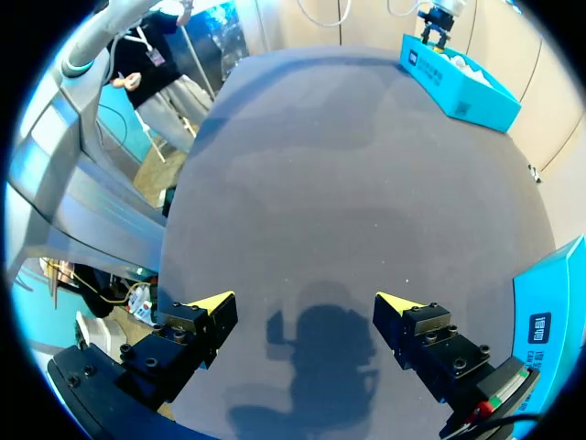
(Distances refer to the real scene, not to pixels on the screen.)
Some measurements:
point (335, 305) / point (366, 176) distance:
20 centimeters.
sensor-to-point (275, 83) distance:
44 centimeters.
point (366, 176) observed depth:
29 centimeters.
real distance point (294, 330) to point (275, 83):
59 centimeters.
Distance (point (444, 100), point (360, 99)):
24 centimeters.
